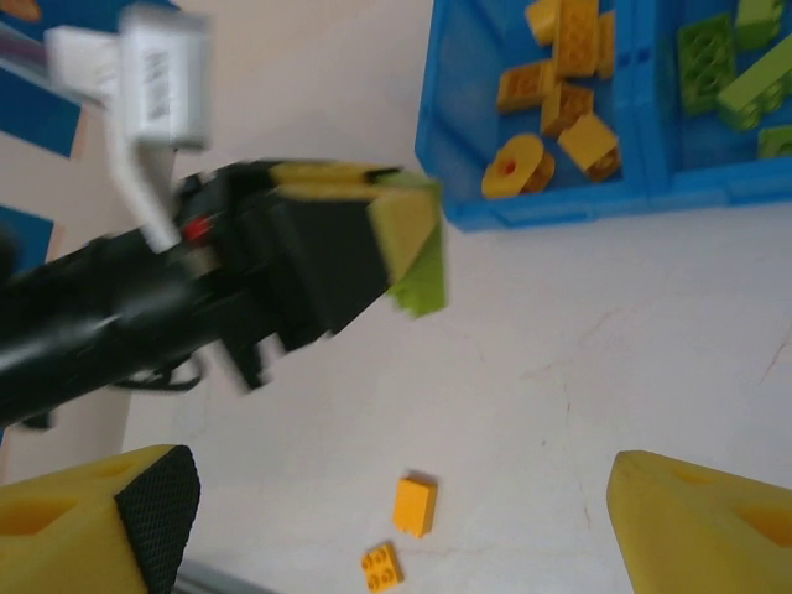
If the arm is centered on the green brick at (708, 62) and needs to be centered on the chunky orange-yellow block at (380, 566), does it move left or right in the camera view?
left
Suppose the picture is rotated 270 degrees counterclockwise. Is the green brick at (708, 62) then in the bottom or top half?
bottom
